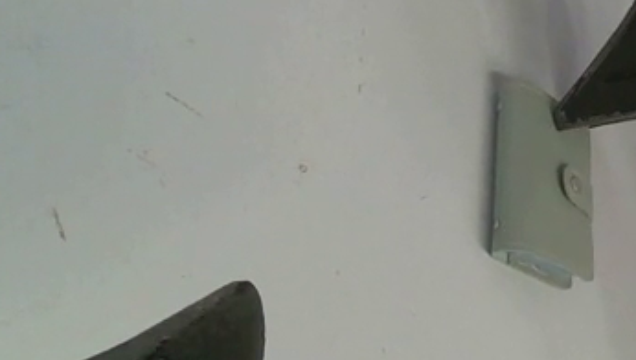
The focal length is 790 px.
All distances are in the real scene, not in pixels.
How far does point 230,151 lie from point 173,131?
2.4 centimetres

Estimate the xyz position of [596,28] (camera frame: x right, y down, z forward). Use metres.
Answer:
(0.205, -0.113, 0.559)

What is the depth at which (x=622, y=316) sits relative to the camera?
0.49 metres

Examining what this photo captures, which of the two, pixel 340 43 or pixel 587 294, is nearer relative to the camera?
pixel 340 43

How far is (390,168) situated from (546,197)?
0.10 m

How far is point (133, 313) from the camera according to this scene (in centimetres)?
28.5

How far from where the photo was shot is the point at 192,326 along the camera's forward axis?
12.3cm

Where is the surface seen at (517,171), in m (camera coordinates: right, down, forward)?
(0.109, -0.005, 0.422)

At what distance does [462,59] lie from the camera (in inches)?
17.31

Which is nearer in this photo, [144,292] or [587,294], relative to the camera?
[144,292]

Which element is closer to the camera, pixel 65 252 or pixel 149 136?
pixel 65 252

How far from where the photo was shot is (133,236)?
0.957ft

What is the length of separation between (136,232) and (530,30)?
0.998ft

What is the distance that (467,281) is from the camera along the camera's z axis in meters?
0.40

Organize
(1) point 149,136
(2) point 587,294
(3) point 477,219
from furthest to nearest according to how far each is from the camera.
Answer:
(2) point 587,294
(3) point 477,219
(1) point 149,136

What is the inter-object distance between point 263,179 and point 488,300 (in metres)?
0.14

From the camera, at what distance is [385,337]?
1.159ft

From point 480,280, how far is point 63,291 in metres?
0.21

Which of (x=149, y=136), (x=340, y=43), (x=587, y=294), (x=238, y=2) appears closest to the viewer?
(x=149, y=136)

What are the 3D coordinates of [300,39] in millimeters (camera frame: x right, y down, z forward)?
(-6, -62, 364)

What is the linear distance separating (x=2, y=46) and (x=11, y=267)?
71 mm

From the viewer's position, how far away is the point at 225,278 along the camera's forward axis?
1.017 ft

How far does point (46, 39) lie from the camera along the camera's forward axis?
29.0 centimetres
